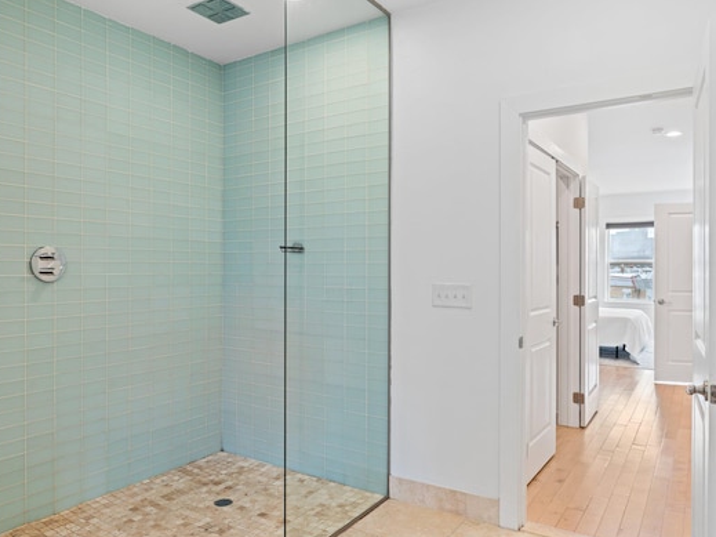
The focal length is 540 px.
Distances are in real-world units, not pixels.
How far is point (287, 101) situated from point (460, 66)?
2.95ft

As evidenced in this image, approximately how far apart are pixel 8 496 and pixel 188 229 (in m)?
1.73

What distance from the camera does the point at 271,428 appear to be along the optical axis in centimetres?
339

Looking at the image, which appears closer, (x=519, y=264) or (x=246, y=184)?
(x=519, y=264)

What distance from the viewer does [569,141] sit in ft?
13.5

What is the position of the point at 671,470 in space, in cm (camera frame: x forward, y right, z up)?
(350, 199, -128)

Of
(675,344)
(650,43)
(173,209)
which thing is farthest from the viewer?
(675,344)

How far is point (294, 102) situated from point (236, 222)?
1.34 m

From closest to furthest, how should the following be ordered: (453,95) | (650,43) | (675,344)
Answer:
1. (650,43)
2. (453,95)
3. (675,344)

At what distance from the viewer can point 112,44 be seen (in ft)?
9.80

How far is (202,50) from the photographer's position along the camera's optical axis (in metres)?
3.44

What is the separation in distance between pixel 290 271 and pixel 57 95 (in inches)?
60.5

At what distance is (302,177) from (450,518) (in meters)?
1.81

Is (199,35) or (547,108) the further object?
(199,35)

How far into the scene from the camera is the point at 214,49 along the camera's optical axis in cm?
341

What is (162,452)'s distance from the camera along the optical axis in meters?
3.28

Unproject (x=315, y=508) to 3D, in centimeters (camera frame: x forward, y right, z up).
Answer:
(247, -20, -110)

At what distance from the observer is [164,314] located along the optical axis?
3313 millimetres

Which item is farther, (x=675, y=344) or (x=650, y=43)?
(x=675, y=344)

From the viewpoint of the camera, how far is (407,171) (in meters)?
2.88

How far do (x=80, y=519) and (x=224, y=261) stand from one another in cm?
172

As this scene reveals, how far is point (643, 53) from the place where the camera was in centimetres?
232

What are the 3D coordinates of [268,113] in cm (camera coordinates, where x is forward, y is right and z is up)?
(344, -57, 98)
